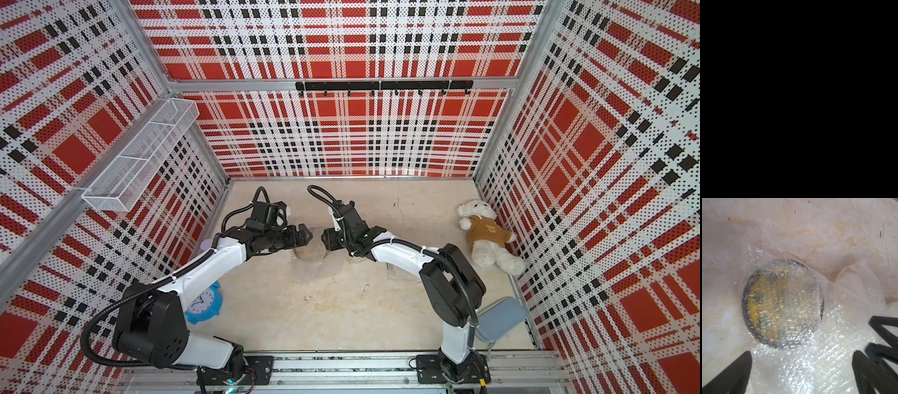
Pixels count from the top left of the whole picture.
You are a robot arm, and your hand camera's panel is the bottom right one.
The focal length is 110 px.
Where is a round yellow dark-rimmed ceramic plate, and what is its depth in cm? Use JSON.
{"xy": [765, 299], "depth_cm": 20.0}
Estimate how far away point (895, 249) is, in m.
0.386
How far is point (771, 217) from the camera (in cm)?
21.5
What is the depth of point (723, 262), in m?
0.178
